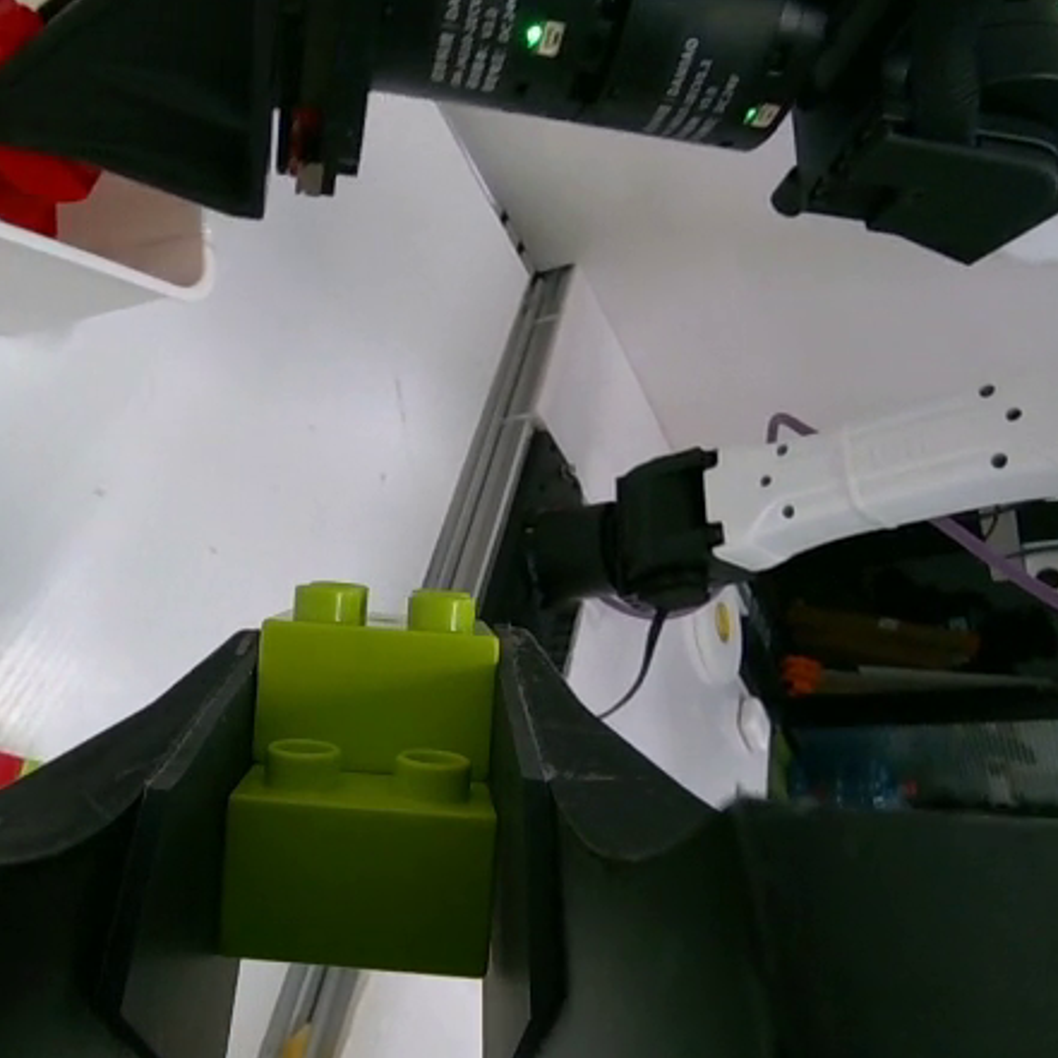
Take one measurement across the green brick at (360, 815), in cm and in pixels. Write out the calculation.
True size ≈ 4.1 cm
Edge pixels: (352, 965), (372, 628)
Apparent size = sqrt((372 - 352)^2 + (965 - 628)^2) = 338 px
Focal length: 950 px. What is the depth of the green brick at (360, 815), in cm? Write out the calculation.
Depth = focal length * true size / apparent size = 950 * 4.1 / 338 = 11.5 cm
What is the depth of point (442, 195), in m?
0.637
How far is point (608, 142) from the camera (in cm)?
69.4
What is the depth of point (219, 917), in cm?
10.7
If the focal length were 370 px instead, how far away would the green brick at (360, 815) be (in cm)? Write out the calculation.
Depth = focal length * true size / apparent size = 370 * 4.1 / 338 = 4.5 cm
